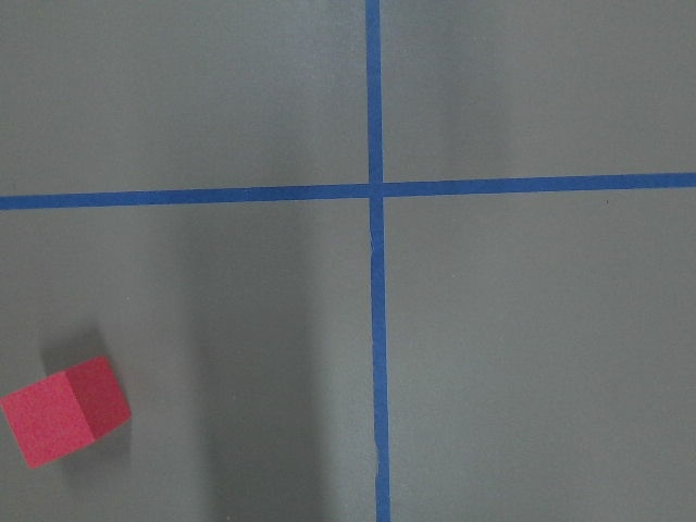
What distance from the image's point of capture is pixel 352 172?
1.175ft

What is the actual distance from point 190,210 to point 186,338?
9.4 cm

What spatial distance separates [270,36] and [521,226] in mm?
224

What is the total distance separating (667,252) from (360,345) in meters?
0.224

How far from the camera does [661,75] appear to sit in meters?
0.346

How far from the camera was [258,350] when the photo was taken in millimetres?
365

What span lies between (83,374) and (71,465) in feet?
0.293

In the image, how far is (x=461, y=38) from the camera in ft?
1.154

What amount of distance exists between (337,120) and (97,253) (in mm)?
202

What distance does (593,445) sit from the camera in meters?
0.355

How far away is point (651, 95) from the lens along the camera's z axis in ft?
1.136

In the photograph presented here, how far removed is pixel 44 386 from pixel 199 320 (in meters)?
0.105

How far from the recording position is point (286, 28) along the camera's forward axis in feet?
1.173

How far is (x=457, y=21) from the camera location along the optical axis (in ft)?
1.153

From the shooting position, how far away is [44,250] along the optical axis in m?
0.371

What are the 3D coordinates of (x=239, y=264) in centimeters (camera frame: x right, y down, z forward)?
(-7.9, 0.4, 36.4)

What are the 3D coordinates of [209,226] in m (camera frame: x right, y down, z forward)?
(-0.101, -0.024, 0.365)

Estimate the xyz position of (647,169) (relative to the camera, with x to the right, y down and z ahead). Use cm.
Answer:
(20.8, -6.3, 34.8)
